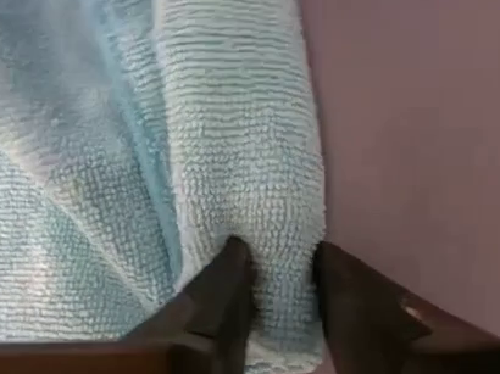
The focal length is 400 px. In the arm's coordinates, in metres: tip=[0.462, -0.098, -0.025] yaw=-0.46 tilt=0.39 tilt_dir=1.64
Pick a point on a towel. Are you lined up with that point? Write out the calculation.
Towel: at (85, 123)
Going straight down, the gripper lands at: (283, 262)
Error right in the image ~ -0.053 m
Error up in the image ~ 0.039 m
Image right, in the arm's axes = (cos(yaw), sin(yaw)) = (cos(-0.46), sin(-0.46)) = (0.896, -0.444)
Image up, in the arm's axes = (-sin(yaw), cos(yaw)) = (0.444, 0.896)
Move = error right * image right + error up * image up = -0.053 * (0.896, -0.444) + 0.039 * (0.444, 0.896) = (-0.030, 0.058) m
New position = tip + move = (0.462, -0.098) + (-0.030, 0.058) = (0.432, -0.040) m
Distance to move = sqrt((-0.030)**2 + 0.058**2) = 0.065 m
Lined up (within 0.02 m)? 0.065 >= 0.02, so no
